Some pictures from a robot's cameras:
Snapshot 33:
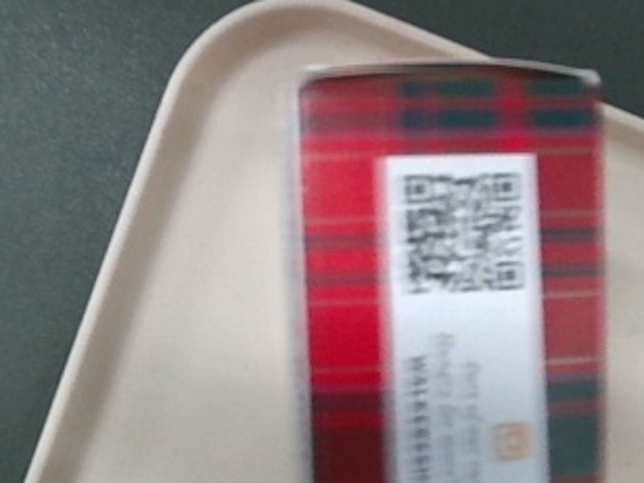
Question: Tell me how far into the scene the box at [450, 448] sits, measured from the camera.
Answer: 105 millimetres

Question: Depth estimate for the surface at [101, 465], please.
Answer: 201 millimetres

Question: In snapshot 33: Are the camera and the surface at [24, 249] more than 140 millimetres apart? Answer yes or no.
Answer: Yes

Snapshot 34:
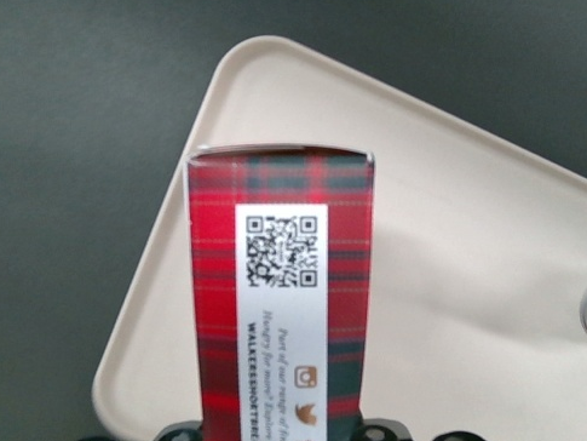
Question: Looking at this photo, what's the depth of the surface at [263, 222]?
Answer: 100 millimetres

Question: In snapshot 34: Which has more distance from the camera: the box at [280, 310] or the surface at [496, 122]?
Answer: The surface at [496, 122]

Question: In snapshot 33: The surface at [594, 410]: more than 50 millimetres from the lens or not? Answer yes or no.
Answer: Yes

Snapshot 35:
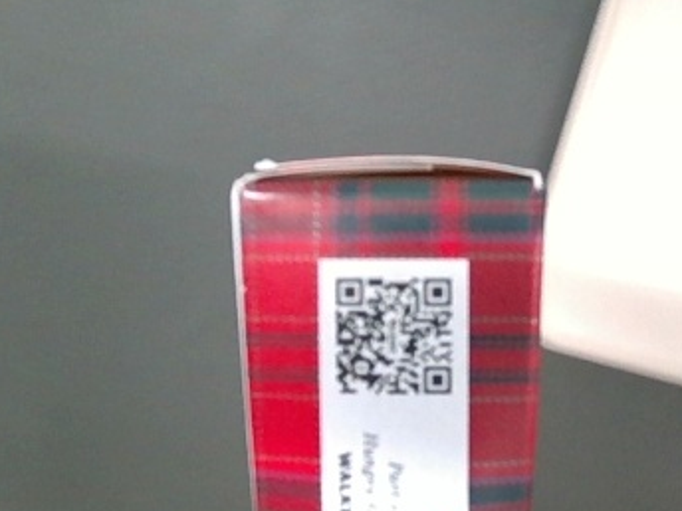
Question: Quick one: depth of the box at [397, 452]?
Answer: 102 millimetres

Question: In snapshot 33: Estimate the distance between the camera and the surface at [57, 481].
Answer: 199 millimetres

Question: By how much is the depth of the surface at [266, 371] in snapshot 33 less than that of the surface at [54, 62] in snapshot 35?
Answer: 282 millimetres

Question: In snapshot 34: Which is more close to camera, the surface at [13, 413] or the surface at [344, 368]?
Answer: The surface at [344, 368]

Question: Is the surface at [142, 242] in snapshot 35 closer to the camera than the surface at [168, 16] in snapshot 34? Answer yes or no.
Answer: No

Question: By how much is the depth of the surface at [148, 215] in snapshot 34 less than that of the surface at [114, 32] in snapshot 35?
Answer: 174 millimetres

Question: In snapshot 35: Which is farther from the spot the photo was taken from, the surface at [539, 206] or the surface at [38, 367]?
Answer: The surface at [38, 367]

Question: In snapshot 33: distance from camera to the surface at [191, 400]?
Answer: 202 millimetres

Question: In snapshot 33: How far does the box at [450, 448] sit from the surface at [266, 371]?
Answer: 103 millimetres

